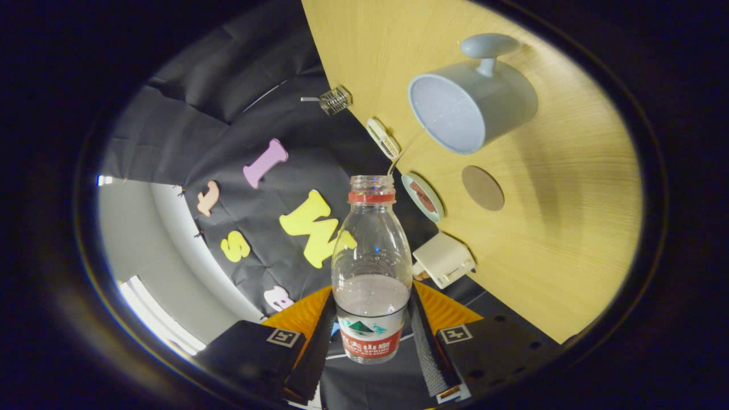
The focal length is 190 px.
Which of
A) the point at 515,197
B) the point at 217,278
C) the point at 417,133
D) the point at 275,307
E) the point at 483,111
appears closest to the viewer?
the point at 483,111

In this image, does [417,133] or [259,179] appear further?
[259,179]

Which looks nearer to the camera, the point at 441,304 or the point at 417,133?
the point at 441,304

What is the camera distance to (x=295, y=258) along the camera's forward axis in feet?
3.104

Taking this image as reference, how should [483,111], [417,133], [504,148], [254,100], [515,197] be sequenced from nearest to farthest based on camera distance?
[483,111]
[504,148]
[515,197]
[417,133]
[254,100]

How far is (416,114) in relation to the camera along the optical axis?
0.498ft

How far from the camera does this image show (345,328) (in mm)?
110

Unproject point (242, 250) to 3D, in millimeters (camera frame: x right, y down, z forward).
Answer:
(-824, 285, 990)

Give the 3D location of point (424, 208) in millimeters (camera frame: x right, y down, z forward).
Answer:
(205, -15, 678)

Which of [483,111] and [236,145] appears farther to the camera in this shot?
[236,145]

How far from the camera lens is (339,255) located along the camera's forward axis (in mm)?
112

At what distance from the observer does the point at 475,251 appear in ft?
1.696

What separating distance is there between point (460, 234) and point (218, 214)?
1.384 m

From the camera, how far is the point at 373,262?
10.5cm

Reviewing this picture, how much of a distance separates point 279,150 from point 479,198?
3.030ft

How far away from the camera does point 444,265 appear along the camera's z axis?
1.748ft

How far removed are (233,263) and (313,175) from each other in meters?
0.959

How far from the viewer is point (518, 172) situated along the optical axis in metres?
0.198

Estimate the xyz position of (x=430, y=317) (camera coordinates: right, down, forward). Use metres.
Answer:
(0.035, 0.069, 0.087)

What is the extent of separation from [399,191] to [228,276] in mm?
1415

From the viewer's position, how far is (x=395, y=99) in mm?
356

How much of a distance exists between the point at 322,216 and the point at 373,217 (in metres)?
0.794

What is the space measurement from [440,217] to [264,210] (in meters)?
0.882
